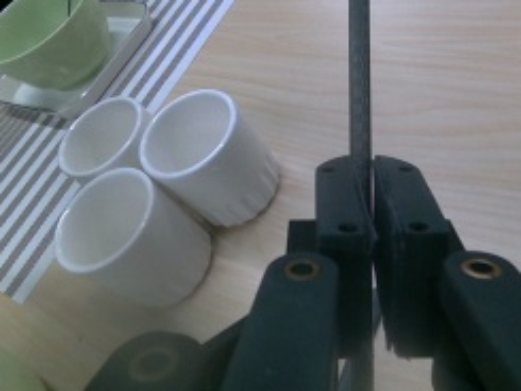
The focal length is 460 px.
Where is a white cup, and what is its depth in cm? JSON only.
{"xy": [211, 160], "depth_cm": 24.8}
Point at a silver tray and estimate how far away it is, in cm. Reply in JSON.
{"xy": [64, 103], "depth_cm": 45.2}
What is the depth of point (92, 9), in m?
0.429
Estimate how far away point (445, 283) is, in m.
0.068
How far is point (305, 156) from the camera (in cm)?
31.5
